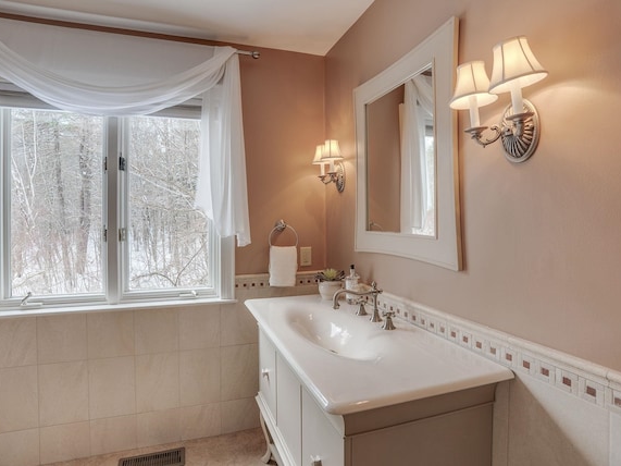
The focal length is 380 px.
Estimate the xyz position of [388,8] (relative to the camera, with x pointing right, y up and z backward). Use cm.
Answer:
(36, 102, -174)

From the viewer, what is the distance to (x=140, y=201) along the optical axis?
217 cm

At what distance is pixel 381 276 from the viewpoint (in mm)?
1840

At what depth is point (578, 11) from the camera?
0.92 meters

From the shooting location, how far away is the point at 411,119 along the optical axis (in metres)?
1.57

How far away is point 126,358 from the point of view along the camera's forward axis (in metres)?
2.11

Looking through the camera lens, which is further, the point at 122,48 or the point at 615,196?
the point at 122,48

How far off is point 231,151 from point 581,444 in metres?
1.89

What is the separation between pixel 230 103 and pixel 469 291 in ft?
5.27

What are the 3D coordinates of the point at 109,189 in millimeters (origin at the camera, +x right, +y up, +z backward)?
(-1123, 240, -2103)

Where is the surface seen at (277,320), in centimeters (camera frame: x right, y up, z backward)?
(-14, -38, -166)

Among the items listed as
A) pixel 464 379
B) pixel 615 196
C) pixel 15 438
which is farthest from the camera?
pixel 15 438

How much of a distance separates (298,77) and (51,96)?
53.5 inches

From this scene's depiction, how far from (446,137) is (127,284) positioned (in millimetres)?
1859

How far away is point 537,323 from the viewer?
3.41 ft

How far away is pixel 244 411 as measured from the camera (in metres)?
2.32

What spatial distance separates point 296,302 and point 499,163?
3.97ft

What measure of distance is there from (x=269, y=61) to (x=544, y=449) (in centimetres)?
227

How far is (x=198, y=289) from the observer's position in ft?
7.56

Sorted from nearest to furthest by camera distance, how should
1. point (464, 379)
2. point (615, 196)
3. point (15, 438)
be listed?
point (615, 196) → point (464, 379) → point (15, 438)

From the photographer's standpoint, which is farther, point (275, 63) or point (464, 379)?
point (275, 63)

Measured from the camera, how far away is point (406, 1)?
160 cm

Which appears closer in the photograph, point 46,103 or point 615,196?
point 615,196
